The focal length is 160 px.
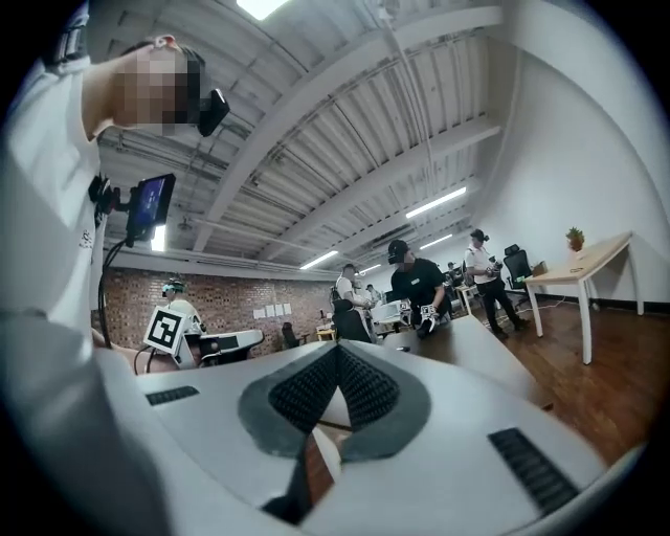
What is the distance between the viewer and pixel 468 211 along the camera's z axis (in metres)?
3.765

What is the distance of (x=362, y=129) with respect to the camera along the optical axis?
1.575 meters

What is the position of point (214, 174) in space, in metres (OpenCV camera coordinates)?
(-1.580, -1.156, 1.578)

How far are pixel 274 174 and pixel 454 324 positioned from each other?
8.562ft

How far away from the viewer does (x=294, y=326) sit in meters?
4.292

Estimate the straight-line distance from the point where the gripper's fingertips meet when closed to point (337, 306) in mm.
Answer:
1876

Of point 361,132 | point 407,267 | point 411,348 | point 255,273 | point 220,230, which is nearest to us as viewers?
point 411,348

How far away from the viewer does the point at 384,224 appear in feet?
12.508

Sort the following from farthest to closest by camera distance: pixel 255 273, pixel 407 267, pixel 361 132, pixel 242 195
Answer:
pixel 255 273 → pixel 242 195 → pixel 361 132 → pixel 407 267

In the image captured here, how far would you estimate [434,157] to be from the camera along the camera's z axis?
5.785 ft

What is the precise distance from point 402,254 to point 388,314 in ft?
5.861

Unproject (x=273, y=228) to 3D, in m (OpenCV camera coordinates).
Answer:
(-1.318, -0.734, 3.161)

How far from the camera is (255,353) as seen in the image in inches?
122.29

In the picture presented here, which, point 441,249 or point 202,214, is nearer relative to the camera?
point 202,214

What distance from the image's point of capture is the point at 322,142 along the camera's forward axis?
5.477 feet

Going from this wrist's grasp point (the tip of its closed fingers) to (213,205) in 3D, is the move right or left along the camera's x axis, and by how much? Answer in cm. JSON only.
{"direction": "left", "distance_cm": 155.5}

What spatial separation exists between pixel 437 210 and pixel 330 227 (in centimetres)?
303.0

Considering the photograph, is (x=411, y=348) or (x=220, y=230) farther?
(x=220, y=230)

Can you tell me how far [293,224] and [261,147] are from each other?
6.603 ft

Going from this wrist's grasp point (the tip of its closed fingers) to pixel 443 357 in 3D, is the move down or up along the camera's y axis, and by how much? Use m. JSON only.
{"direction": "down", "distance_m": 0.403}

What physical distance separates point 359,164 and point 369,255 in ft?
10.695

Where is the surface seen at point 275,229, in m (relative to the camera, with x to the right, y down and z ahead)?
(-1.291, -0.722, 3.216)

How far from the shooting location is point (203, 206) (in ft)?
6.480

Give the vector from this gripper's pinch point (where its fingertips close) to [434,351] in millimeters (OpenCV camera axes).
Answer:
(545, 426, 605)

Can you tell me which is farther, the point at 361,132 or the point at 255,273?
the point at 255,273

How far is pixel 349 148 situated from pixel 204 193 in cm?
212.8

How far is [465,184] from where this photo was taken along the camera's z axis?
2740mm
